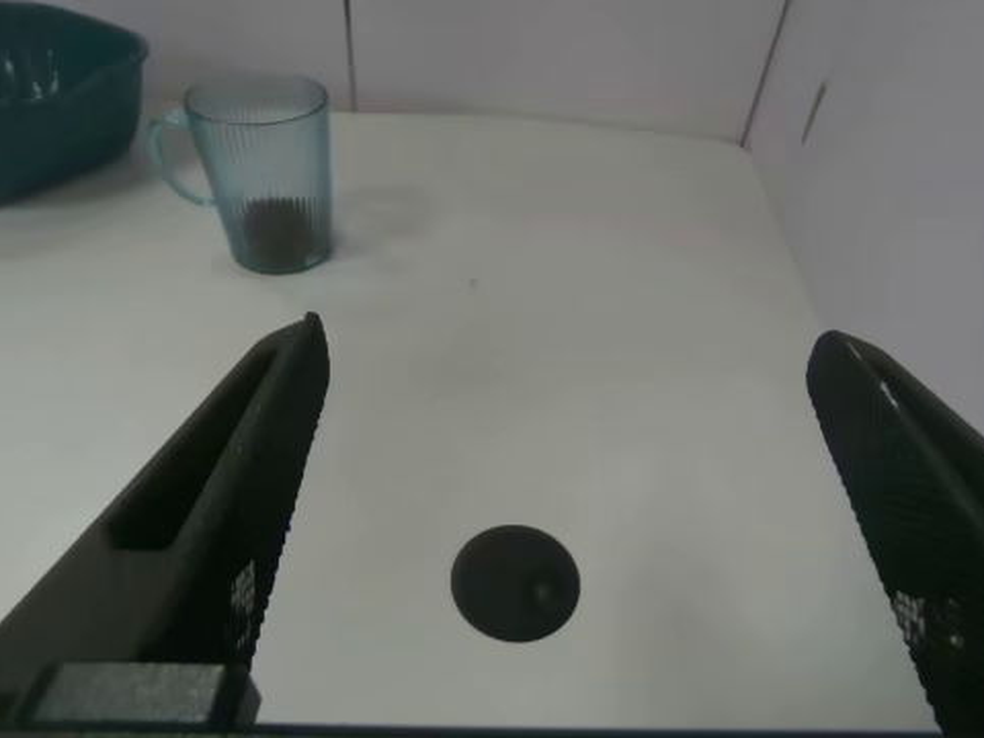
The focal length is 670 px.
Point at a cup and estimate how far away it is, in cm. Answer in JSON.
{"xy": [273, 216], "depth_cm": 41.9}
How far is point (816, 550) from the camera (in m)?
0.326
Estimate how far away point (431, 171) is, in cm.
57.6
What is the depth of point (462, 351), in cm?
40.9
